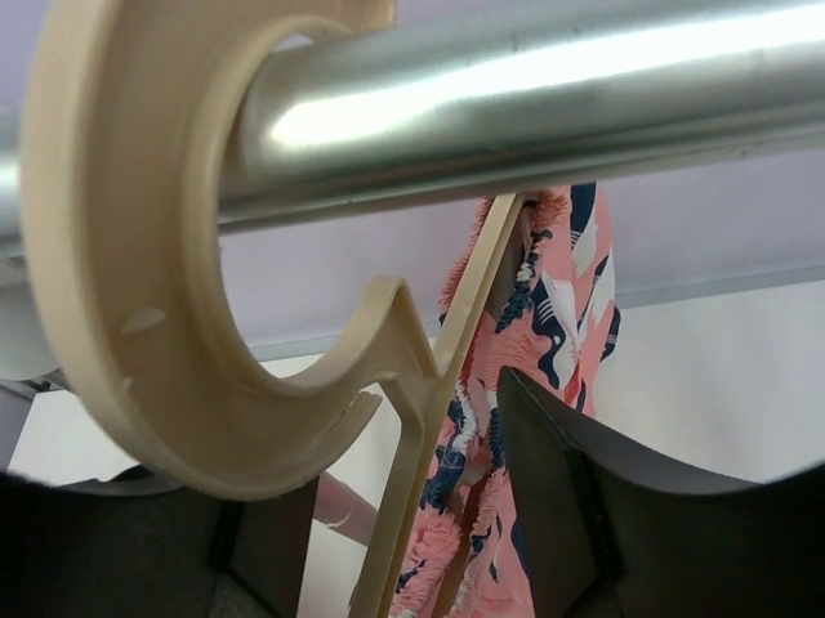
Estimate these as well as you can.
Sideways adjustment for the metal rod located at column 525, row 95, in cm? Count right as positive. 1.3
